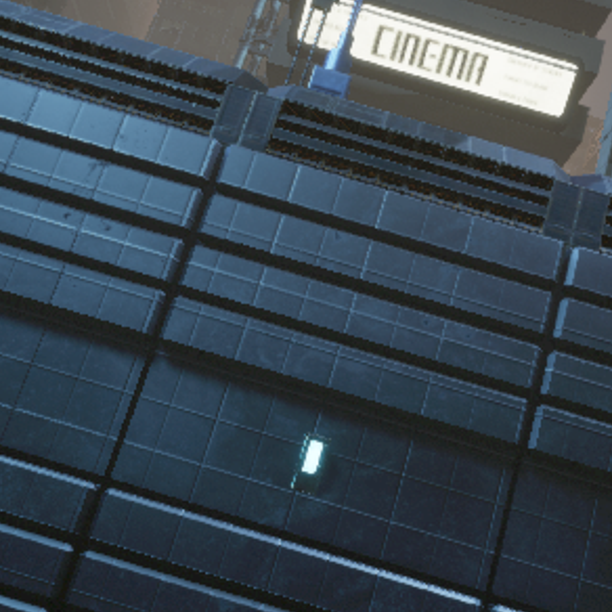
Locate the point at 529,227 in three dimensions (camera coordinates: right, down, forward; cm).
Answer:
(386, -126, 1197)

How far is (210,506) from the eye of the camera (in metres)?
9.77

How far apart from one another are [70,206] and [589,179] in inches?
369

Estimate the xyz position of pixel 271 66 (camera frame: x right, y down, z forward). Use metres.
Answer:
(-1.28, -8.64, 26.77)

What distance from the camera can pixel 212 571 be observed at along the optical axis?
9.23 m

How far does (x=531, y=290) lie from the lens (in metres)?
11.1

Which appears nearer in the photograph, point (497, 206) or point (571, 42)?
point (497, 206)

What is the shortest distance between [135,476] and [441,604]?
493cm

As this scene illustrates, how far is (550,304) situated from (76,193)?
310 inches

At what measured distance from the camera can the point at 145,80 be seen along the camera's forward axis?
41.6ft

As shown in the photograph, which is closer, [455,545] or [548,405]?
[455,545]

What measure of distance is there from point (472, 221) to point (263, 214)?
346cm

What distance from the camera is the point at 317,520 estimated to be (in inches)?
384

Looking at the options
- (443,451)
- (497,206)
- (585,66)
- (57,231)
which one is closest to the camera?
(443,451)

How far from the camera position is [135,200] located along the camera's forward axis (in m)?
11.3

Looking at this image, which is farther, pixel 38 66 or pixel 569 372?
pixel 38 66

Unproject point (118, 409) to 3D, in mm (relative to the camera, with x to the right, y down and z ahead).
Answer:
(-2899, 1657, 10243)

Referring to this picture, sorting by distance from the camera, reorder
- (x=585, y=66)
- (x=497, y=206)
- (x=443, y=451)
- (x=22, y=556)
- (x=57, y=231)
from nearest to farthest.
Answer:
(x=22, y=556) < (x=443, y=451) < (x=57, y=231) < (x=497, y=206) < (x=585, y=66)

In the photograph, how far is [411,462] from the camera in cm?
1015

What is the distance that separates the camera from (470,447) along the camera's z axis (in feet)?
33.7

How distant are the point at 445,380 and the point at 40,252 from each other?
22.3 feet

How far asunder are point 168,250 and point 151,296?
0.82 metres

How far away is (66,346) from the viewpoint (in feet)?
34.7
